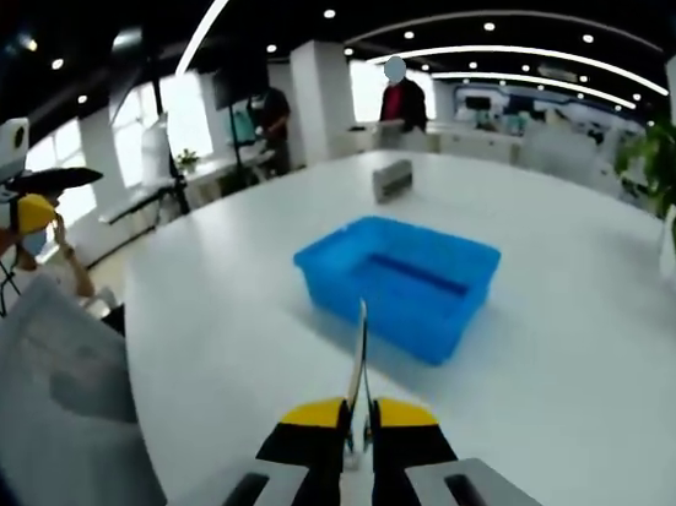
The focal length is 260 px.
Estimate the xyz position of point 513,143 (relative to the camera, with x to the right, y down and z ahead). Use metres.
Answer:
(1.641, -1.085, 1.915)

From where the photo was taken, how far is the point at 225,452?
13.3 centimetres

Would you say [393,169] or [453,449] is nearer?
[453,449]

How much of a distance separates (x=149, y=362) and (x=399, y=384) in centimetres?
26.3

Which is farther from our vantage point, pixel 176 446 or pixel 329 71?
pixel 329 71

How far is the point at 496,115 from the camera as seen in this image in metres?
3.916

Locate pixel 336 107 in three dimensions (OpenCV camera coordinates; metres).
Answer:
(-0.056, -2.347, 3.714)

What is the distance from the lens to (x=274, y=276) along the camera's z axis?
1.085ft

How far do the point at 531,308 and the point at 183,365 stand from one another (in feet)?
1.179

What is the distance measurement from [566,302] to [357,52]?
5419mm

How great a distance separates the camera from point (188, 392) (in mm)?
182

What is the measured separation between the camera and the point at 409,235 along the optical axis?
0.283 meters

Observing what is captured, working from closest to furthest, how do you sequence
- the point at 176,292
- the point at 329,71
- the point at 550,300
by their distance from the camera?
the point at 550,300 → the point at 176,292 → the point at 329,71

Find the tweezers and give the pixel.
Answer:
(360, 351)

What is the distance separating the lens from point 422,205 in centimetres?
48.0

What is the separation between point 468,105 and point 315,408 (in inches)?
227.61

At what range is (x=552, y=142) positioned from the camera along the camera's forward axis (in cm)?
105.2

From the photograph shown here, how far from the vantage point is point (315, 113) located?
364.7 cm
